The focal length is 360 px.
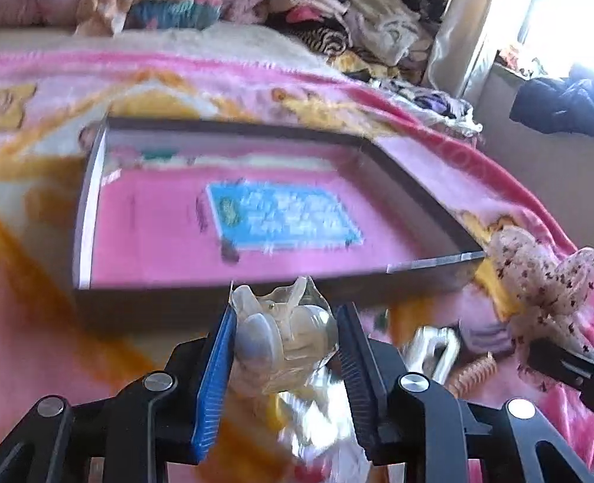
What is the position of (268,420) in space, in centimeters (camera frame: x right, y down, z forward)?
(-1.4, 9.1, 17.0)

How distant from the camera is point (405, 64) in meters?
1.673

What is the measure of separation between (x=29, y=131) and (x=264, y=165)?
275 millimetres

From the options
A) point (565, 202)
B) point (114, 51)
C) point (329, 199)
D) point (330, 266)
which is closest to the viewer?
point (330, 266)

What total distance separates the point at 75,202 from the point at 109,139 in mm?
96

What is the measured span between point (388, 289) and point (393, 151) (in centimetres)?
34.3

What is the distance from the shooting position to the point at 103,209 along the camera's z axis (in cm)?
25.4

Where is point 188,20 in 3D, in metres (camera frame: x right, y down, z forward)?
(-0.360, -0.736, 1.015)

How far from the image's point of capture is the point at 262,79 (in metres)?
0.673

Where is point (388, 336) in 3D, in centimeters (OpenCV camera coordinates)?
(6.4, 6.6, 24.3)

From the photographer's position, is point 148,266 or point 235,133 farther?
point 235,133

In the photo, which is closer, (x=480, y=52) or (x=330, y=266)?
(x=330, y=266)

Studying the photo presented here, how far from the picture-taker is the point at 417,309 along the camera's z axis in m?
0.269

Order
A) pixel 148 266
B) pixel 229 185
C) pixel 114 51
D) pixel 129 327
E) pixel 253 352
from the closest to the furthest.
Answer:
pixel 253 352, pixel 129 327, pixel 148 266, pixel 229 185, pixel 114 51

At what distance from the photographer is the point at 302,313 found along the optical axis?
0.393 ft

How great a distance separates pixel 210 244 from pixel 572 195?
1671 mm

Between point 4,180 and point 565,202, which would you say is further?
point 565,202

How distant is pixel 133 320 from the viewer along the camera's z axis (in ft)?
0.575

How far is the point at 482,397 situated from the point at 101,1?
124.4cm

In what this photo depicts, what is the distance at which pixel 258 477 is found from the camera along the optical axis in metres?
0.149

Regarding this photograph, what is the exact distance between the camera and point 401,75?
1.744m

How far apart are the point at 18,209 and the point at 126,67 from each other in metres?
0.406

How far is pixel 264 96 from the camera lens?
0.574 metres
